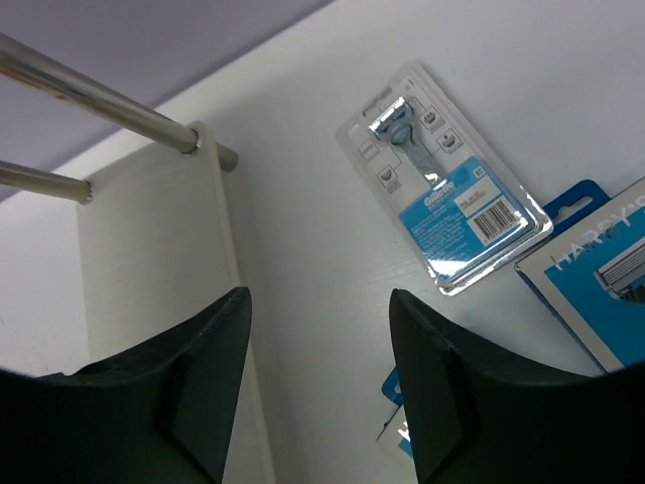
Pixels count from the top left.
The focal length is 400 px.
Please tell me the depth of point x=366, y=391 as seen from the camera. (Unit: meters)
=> Approximately 0.363m
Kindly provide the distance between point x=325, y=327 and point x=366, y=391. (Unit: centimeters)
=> Approximately 7.0cm
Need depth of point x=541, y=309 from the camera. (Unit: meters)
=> Approximately 0.313m
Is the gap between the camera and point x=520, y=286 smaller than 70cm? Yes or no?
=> Yes
